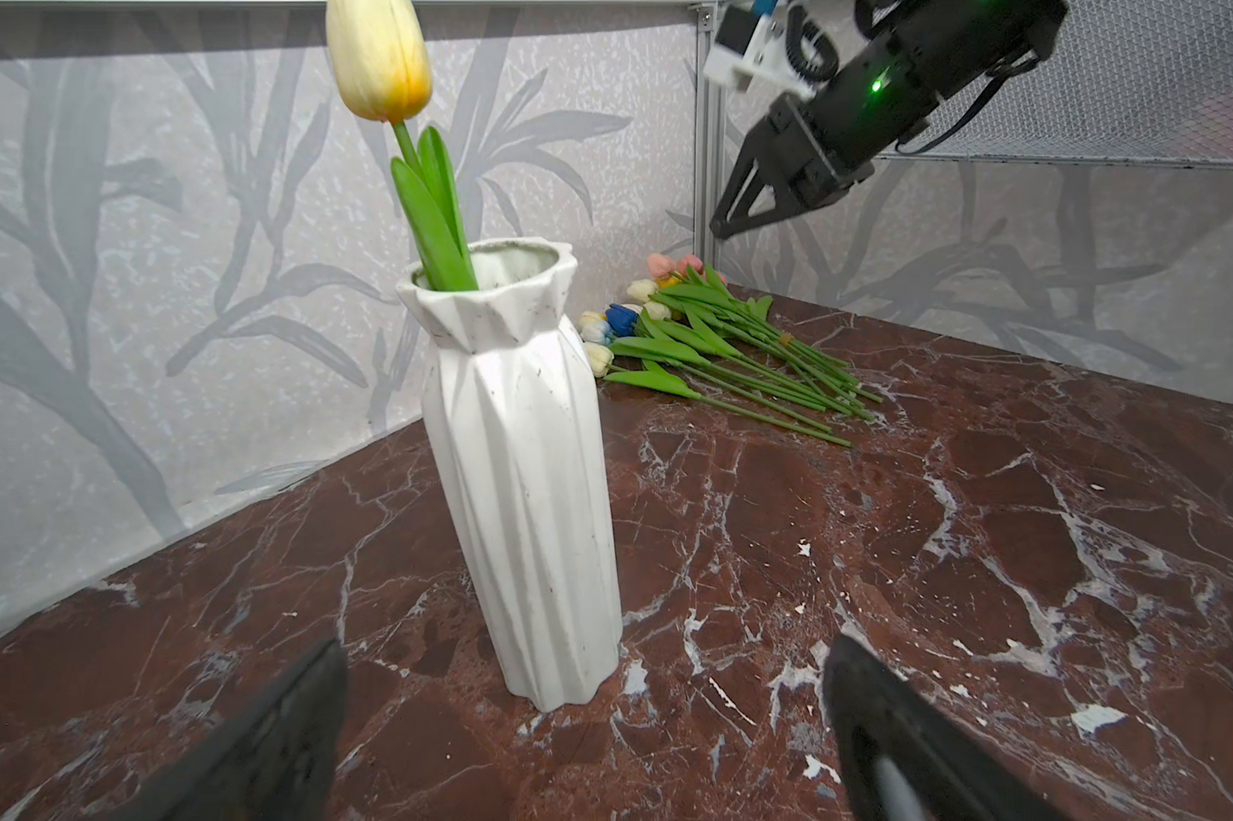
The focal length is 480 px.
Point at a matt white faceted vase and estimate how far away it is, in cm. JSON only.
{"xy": [513, 425], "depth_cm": 18.9}
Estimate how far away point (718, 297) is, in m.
0.652
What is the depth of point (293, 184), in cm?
45.1
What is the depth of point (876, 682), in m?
0.077
